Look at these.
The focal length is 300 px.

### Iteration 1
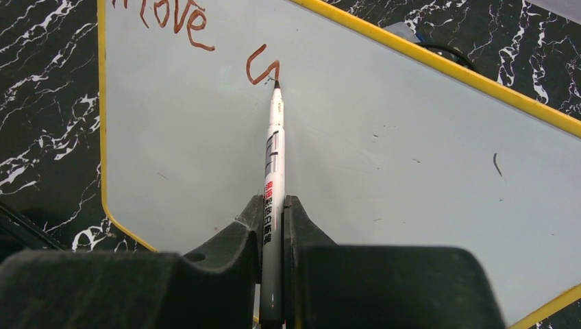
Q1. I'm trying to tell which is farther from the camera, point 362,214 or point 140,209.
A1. point 140,209


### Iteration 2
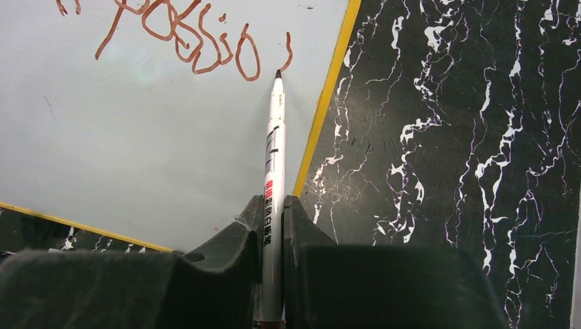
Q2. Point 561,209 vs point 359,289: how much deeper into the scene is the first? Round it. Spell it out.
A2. thirty-five centimetres

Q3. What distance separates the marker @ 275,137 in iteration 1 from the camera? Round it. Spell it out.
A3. sixteen centimetres

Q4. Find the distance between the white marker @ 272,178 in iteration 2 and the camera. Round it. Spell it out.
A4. fourteen centimetres

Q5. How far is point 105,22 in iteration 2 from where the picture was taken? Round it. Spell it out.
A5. seventeen centimetres

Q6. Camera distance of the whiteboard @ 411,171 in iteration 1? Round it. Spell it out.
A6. seventeen centimetres

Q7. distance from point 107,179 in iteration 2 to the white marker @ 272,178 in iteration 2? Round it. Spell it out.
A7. eighteen centimetres

